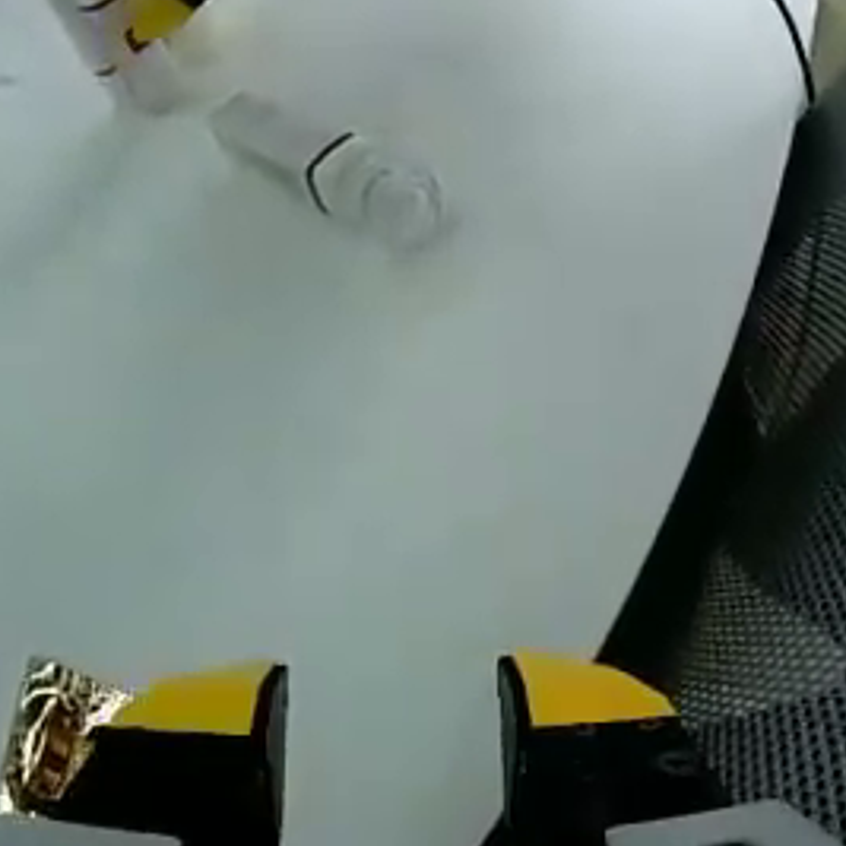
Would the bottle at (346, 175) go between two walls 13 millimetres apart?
no
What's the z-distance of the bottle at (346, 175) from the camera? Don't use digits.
two hundred forty-four millimetres
